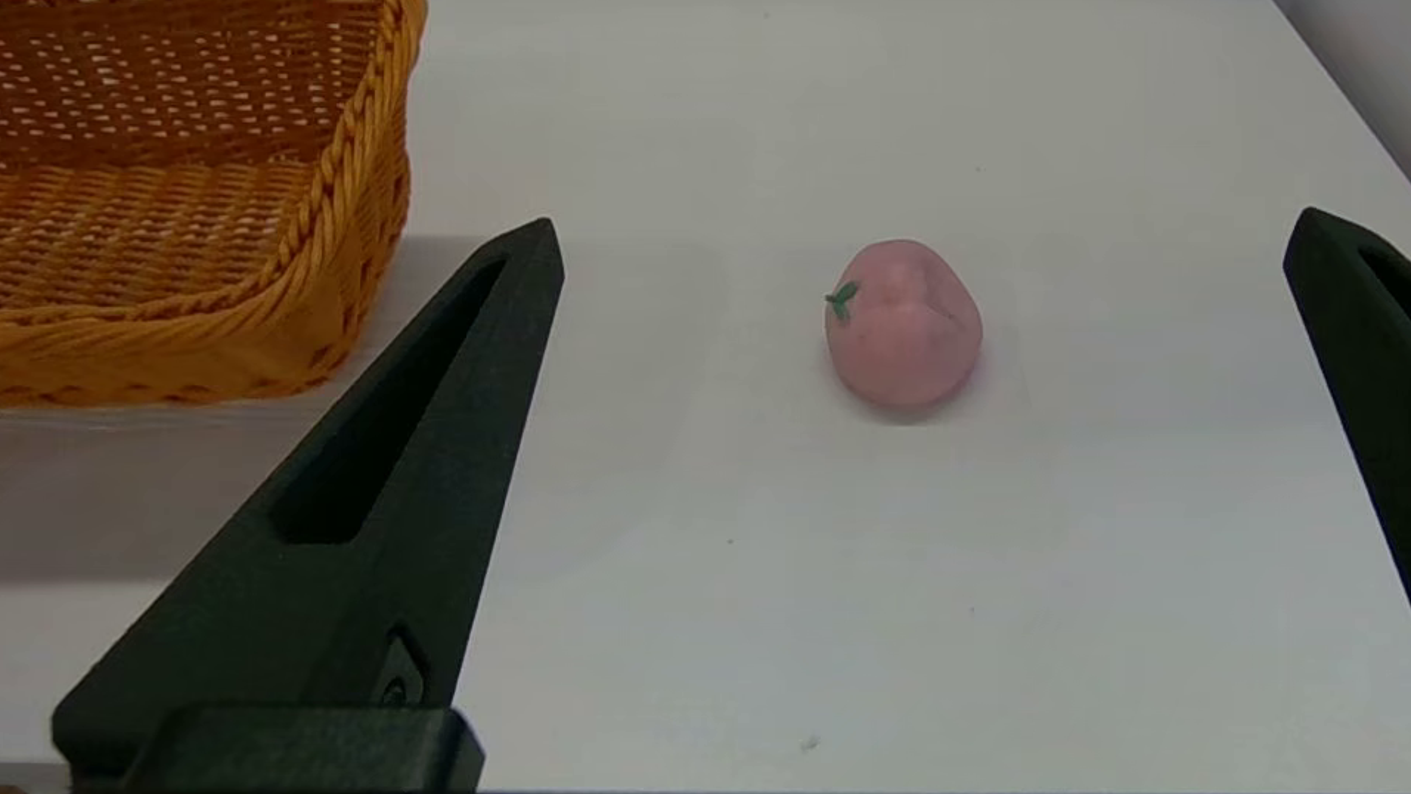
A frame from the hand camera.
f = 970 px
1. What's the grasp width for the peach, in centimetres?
~7.8 centimetres
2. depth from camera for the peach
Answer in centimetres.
~44.0 centimetres
